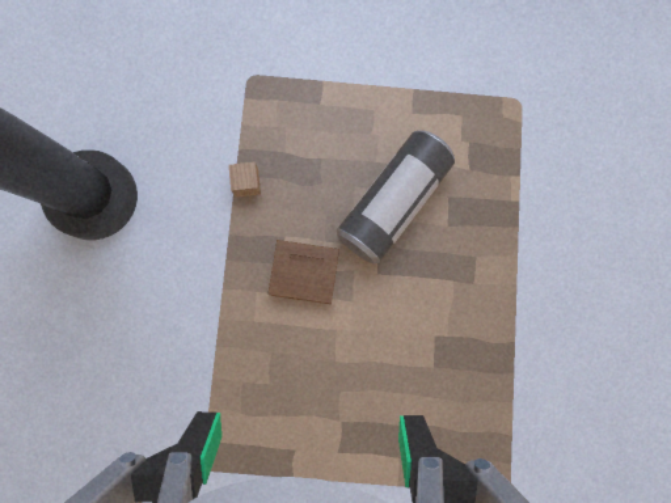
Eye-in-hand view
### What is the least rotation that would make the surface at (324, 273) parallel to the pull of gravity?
about 90 degrees

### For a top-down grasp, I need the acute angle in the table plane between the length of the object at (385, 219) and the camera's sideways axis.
about 53 degrees

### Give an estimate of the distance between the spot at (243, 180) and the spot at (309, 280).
about 0.12 m

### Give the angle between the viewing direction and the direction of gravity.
about 8 degrees

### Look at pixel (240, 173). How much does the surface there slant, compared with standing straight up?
about 90 degrees

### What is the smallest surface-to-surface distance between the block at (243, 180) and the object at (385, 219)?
about 0.09 m

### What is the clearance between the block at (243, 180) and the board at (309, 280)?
about 0.05 m

